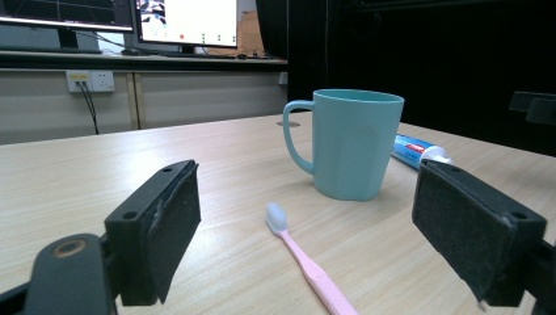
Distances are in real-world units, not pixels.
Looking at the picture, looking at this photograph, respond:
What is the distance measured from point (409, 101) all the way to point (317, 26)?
1.984 feet

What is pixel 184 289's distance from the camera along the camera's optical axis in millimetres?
171

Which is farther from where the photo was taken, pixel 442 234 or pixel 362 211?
pixel 362 211

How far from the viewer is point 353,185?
0.28 m

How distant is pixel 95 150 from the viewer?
15.19 inches

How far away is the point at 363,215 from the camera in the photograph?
0.852 feet

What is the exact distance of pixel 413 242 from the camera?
0.23 m

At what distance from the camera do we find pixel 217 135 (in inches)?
18.80

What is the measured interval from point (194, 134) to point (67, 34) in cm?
151.1

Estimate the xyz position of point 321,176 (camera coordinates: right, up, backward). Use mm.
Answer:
(44, -19, -290)

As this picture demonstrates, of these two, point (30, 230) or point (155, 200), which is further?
point (30, 230)

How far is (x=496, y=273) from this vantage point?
0.06m

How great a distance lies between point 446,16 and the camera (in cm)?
112.8

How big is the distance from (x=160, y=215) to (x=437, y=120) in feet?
4.35

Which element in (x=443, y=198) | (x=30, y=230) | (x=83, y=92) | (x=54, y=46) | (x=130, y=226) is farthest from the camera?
(x=54, y=46)

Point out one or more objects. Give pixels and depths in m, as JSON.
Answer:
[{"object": "toothbrush", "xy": [308, 267], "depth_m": 0.188}, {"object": "teal cup", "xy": [352, 141], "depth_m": 0.258}]

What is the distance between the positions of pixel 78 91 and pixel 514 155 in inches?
56.94

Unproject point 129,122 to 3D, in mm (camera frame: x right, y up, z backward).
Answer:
(-722, 170, -1373)
